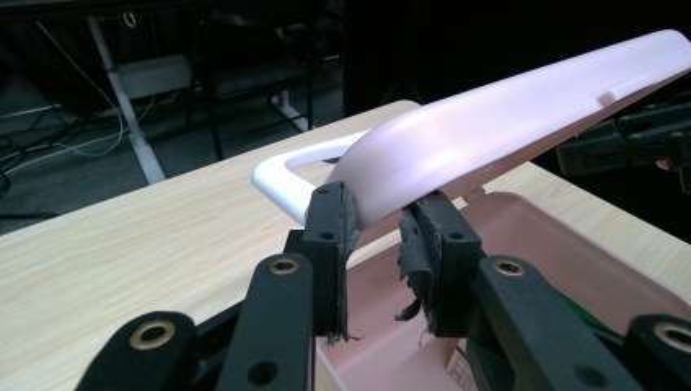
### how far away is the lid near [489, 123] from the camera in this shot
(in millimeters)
105 mm

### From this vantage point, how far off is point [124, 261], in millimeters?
393 mm

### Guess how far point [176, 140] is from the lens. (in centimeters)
170.7 cm

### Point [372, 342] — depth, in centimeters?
32.5 cm

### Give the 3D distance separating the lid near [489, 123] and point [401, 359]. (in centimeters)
27.1 cm

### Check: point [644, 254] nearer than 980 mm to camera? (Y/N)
Y

